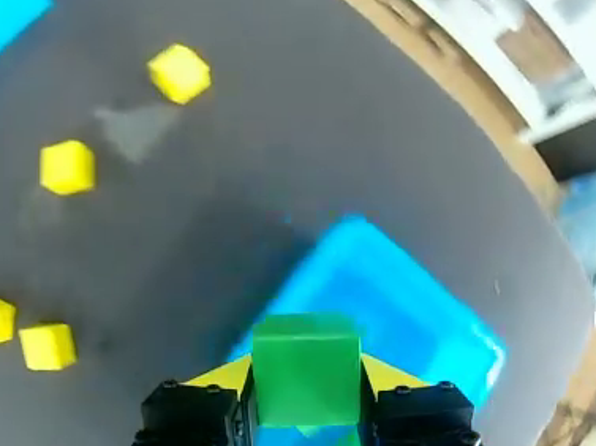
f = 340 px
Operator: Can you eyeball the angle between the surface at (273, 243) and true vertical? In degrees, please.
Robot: 90°
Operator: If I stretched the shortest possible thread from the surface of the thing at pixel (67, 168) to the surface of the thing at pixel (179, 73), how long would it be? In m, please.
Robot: 0.073 m
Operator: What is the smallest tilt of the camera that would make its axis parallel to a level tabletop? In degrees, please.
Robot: 76°
